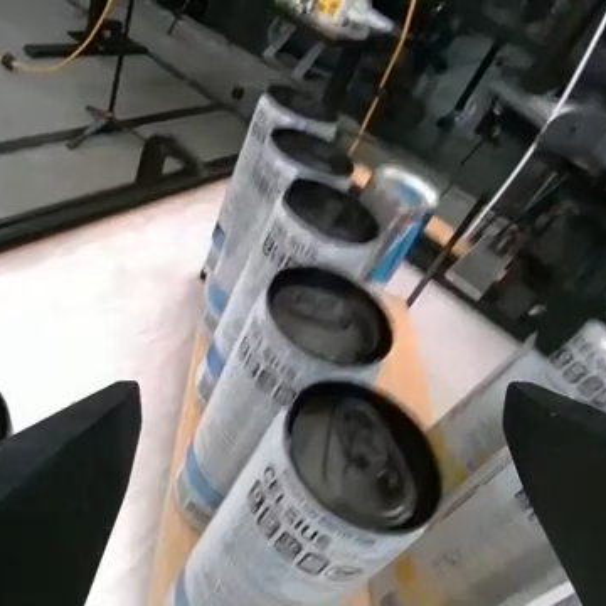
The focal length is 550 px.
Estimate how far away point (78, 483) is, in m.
0.080
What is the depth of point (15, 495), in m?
0.065
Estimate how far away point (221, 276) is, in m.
0.374
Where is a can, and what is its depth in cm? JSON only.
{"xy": [334, 502], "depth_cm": 15.7}
